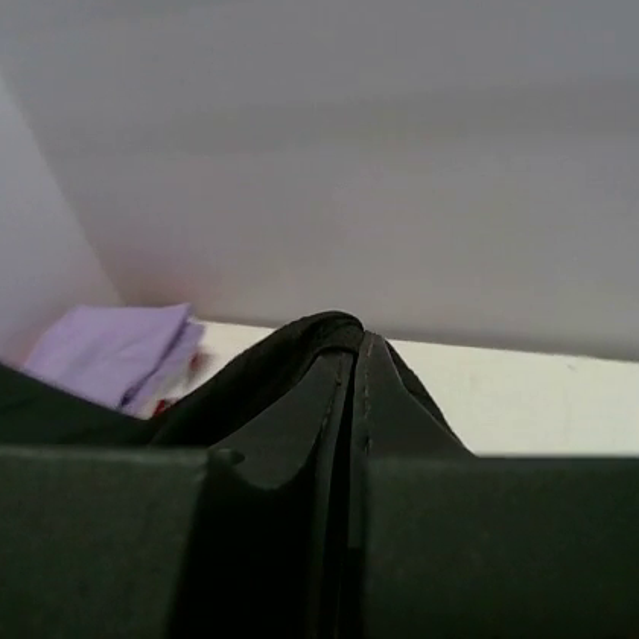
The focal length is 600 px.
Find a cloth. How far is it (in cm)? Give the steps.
Position in the image: (111, 356)
Edge pixels: (27, 358), (192, 356)
Size in the image = sqrt((192 - 27)**2 + (358 - 356)**2) = 165 px
True size ~ 25.1 cm
Depth = focal length * true size / size in the image = 600 * 25.1 / 165 = 91.3 cm
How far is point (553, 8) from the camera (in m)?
0.60
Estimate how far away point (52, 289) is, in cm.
99.6
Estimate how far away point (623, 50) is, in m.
0.61
